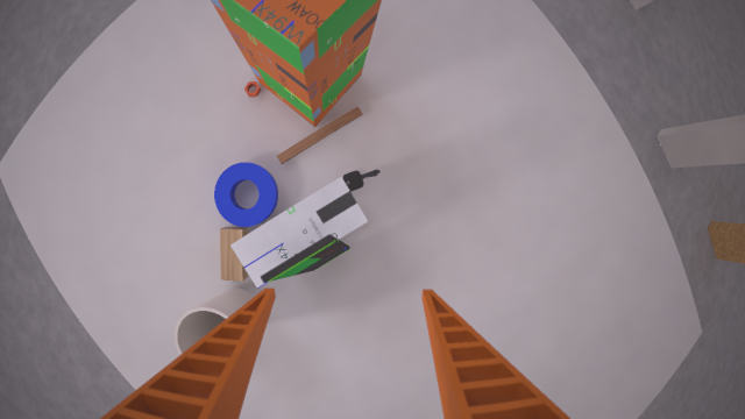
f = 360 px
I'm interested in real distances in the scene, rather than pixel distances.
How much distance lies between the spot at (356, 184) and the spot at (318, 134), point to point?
About 69 mm.

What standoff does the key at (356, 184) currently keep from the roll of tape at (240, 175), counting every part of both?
About 72 mm.

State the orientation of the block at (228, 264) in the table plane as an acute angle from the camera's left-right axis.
About 88 deg.

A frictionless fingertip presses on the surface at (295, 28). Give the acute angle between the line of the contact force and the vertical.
About 0 deg.

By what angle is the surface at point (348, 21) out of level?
About 90 deg.

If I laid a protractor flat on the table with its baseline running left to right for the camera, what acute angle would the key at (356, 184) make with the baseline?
About 20 deg.

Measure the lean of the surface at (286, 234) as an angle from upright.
About 90 deg.

